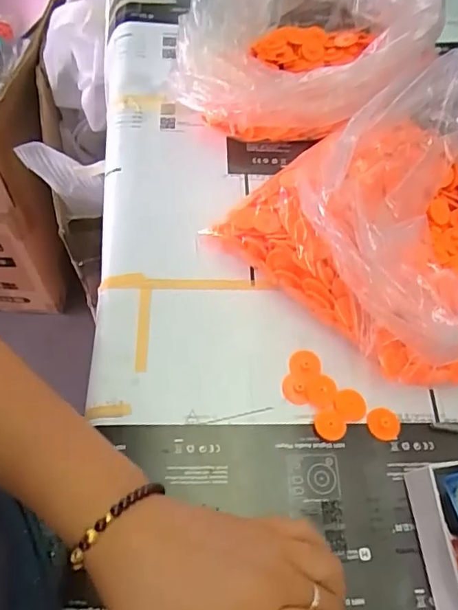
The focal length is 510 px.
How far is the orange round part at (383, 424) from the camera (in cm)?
34.6
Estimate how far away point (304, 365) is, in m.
0.358
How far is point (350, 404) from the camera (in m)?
0.346
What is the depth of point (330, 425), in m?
0.341
